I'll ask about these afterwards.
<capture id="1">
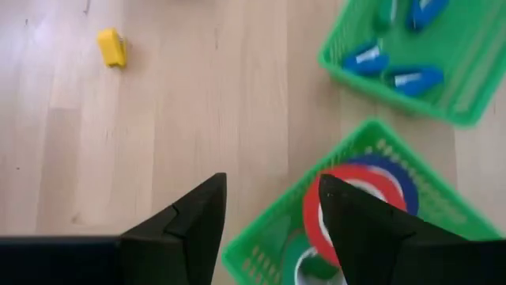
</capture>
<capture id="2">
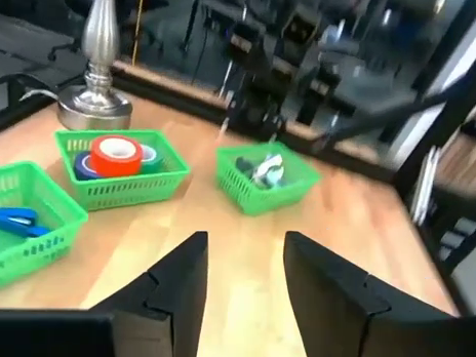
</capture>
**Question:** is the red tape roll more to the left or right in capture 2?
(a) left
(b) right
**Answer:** a

